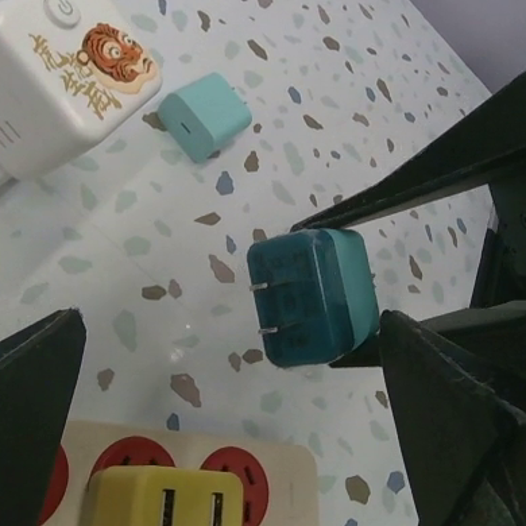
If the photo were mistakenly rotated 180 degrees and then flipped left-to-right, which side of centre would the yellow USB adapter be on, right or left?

left

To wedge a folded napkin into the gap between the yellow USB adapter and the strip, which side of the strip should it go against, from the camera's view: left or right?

left

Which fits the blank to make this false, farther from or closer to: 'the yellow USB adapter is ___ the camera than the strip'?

farther from

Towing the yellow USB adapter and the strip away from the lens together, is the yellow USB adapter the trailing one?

yes

